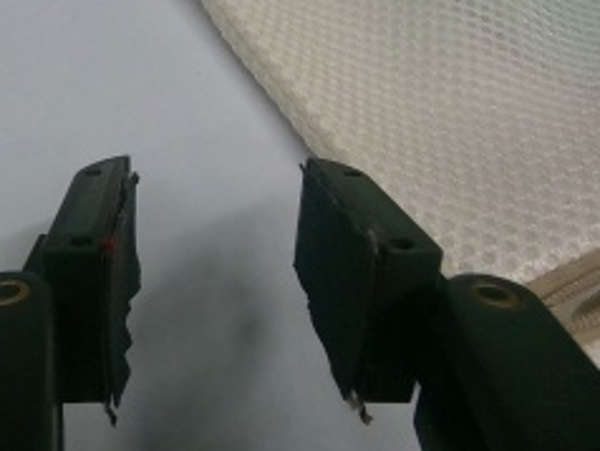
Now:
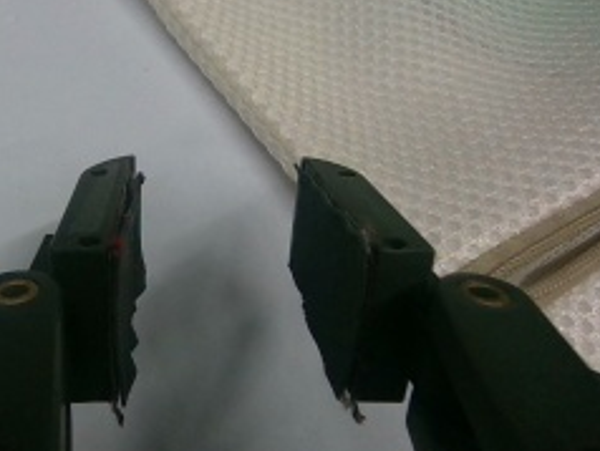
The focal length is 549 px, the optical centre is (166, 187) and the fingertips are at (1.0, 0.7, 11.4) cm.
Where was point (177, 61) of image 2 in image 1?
[231, 67]
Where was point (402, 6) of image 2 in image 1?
[460, 23]
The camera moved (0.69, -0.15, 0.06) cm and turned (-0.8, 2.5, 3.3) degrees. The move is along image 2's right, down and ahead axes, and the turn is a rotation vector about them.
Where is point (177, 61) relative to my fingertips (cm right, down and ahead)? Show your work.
In image 1: (231, 67)
Lens distortion: small
Without the rotation = (231, 67) rotated by (0.8, -2.5, -3.3) degrees = (200, 57)
Parallax in x = 200 - 177 = 23 px
Pixels from centre = 200 - 166 = 34 px
Depth = (focal length * move right - pixels from centre * move ahead) / parallax = (549 * 0.69 - 34 * 0.06) / 23 = (378.81 - 2.04) / 23 = 376.77 / 23 = 16.4 cm
Right of the camera = (x - centre x) * depth / focal length = (177 - 166) * 16.4 / 549 = 0.3 cm
Down from the camera = (y - centre y) * depth / focal length = (61 - 187) * 16.4 / 549 = -3.8 cm
Offset = (right, down, depth) - fingertips = (0.3, -3.8, 16.4) - (1.0, 0.7, 11.4) = (-0.7, -4.5, 5.0) cm
Is that point where the fingertips would close? no
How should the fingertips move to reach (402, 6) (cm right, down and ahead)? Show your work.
In image 1: (460, 23)
Lens distortion: small, but the parallax is too slight for a reliable depth
Estimated depth: about 17.1 cm
Right of the camera = (x - centre x) * depth / focal length = (402 - 166) * 17.1 / 549 = 7.4 cm
Down from the camera = (y - centre y) * depth / focal length = (6 - 187) * 17.1 / 549 = -5.6 cm
Offset = (right, down, depth) - fingertips = (7.4, -5.6, 17.1) - (1.0, 0.7, 11.4) = (6.4, -6.3, 5.7) cm
Is that point where the fingertips would close? no
